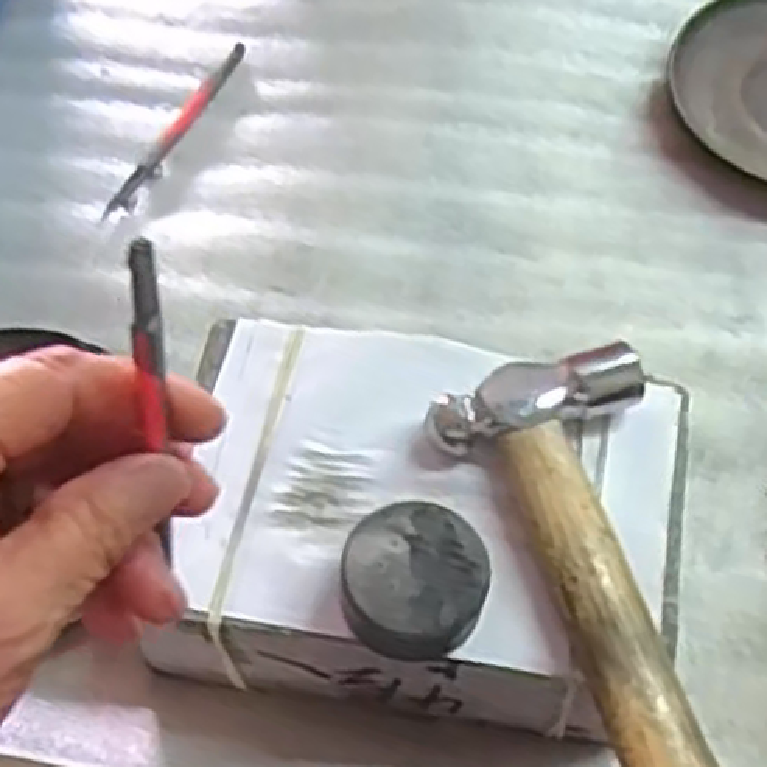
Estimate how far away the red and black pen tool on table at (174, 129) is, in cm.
47.6
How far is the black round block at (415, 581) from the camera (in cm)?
30.5
